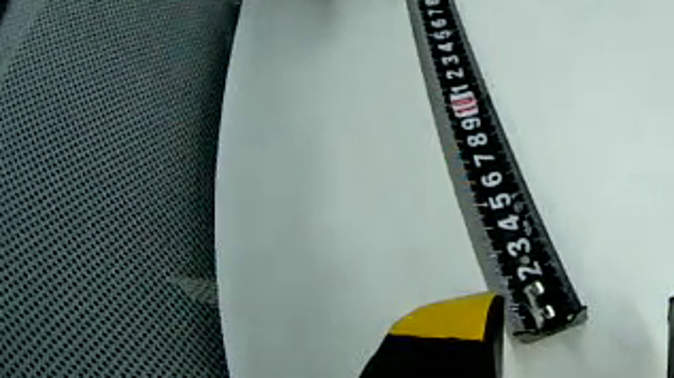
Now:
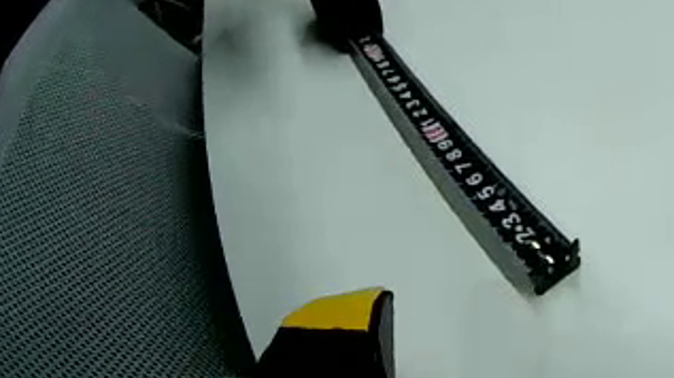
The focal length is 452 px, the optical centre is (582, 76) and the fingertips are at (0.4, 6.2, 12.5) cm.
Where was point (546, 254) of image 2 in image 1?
[547, 303]
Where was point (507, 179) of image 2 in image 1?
[527, 191]
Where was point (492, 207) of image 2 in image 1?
[502, 222]
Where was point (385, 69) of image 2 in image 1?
[433, 8]
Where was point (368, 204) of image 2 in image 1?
[372, 171]
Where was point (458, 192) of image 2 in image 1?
[468, 189]
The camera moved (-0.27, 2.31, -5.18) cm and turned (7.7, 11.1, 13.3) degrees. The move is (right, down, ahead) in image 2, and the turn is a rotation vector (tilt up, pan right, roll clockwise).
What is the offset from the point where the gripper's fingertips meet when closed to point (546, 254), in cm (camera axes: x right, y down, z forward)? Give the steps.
In image 1: (547, 303)
Lens distortion: significant, but it mostly cancels in the depth
With the camera's turn undone = (547, 303) rotated by (-7.7, -11.1, -13.3) degrees = (518, 405)
Shift in y = 405 - 254 = 151 px
Pixels from centre = 405 - 76 = 329 px
Depth = (focal length * move down - pixels from centre * move ahead) / shift = (452 * 2.31 - 329 * (-5.18)) / 151 = (1044.12 - (-1704.22)) / 151 = 2748.34 / 151 = 18.2 cm
Right of the camera: about -1.5 cm
Down from the camera: about 7.6 cm
From the fingertips = (right, down, depth) - fingertips = (-1.5, 7.6, 18.2) - (0.4, 6.2, 12.5) = (-1.9, 1.4, 5.7) cm
Between the fingers? no
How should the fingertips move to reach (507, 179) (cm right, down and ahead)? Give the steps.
In image 1: (527, 191)
Lens distortion: small
With the camera's turn undone = (527, 191) rotated by (-7.7, -11.1, -13.3) degrees = (469, 285)
Shift in y = 285 - 179 = 106 px
Pixels from centre = 285 - 76 = 209 px
Depth = (focal length * move down - pixels from centre * move ahead) / shift = (452 * 2.31 - 209 * (-5.18)) / 106 = (1044.12 - (-1082.62)) / 106 = 2126.74 / 106 = 20.1 cm
Right of the camera: about -3.4 cm
Down from the camera: about 4.7 cm
From the fingertips = (right, down, depth) - fingertips = (-3.4, 4.7, 20.1) - (0.4, 6.2, 12.5) = (-3.8, -1.5, 7.6) cm
Between the fingers? no
